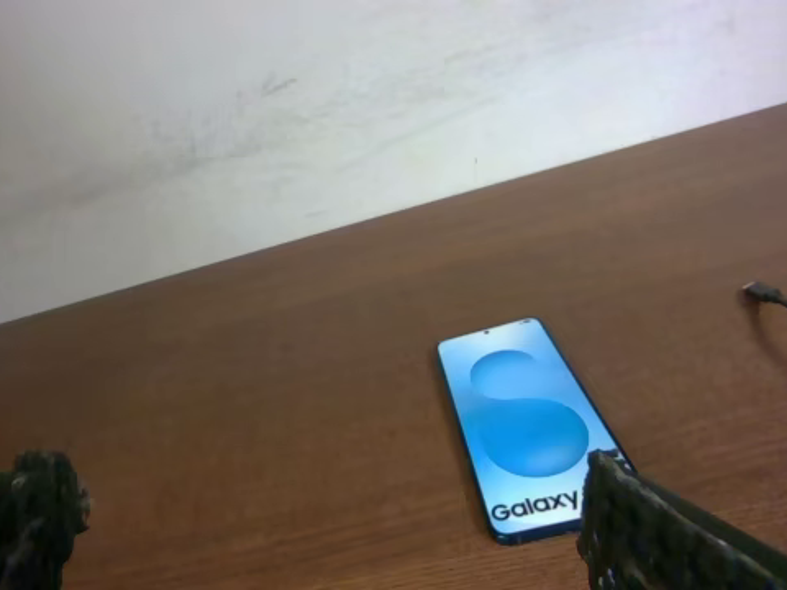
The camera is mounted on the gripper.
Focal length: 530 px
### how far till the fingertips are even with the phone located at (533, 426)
6.5 in forward.

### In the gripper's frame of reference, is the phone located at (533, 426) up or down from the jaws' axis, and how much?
4.9 in down.

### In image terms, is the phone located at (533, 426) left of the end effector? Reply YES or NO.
NO

